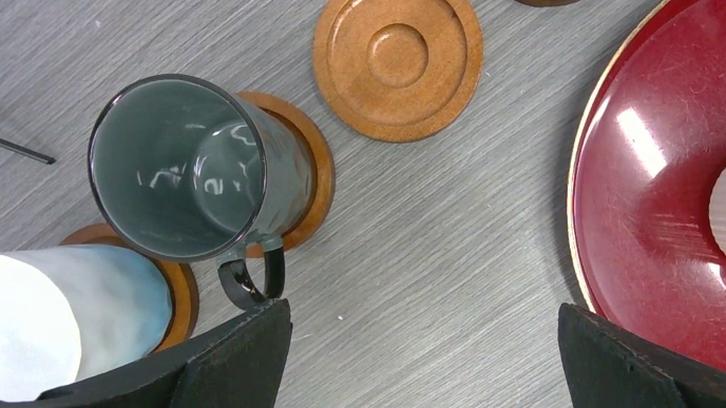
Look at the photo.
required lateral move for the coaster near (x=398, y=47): left
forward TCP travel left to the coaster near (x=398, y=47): 21cm
